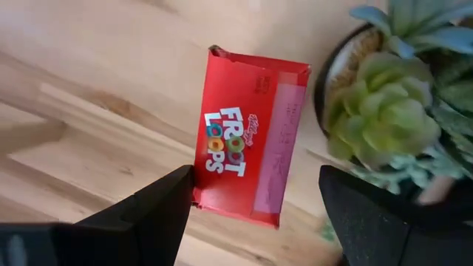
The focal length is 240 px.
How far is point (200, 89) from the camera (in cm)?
21.9
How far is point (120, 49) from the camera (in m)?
0.215
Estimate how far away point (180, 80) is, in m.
0.218
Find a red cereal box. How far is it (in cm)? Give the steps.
Location: (255, 84)
Edges: (228, 215), (260, 57)
Span in the image = sqrt((260 - 228)**2 + (215 - 57)**2) = 161 px
True span ~ 7.0 cm
Distance = focal length * true span / span in the image = 240 * 7.0 / 161 = 10.4 cm
